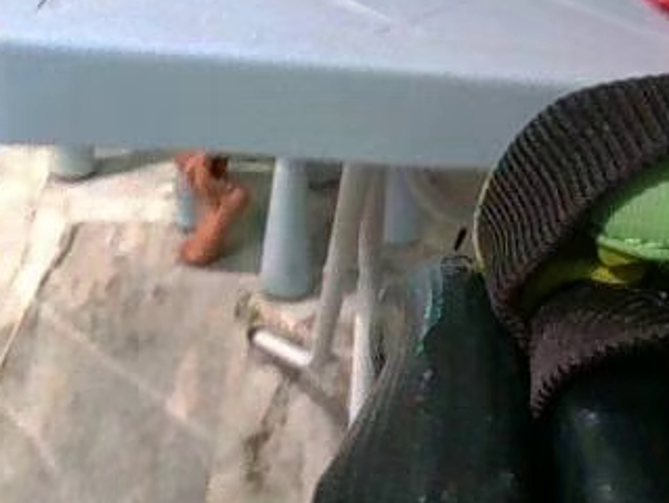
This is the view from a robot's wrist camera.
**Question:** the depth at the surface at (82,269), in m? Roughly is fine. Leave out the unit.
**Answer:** 1.45

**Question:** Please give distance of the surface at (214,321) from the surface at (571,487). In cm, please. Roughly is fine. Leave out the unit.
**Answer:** 131

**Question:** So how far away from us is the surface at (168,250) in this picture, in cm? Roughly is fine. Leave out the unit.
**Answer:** 150

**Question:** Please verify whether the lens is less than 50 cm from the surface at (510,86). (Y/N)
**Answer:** Y.

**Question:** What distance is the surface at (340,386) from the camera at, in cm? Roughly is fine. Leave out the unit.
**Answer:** 124

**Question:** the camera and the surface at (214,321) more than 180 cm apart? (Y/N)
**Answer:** N.

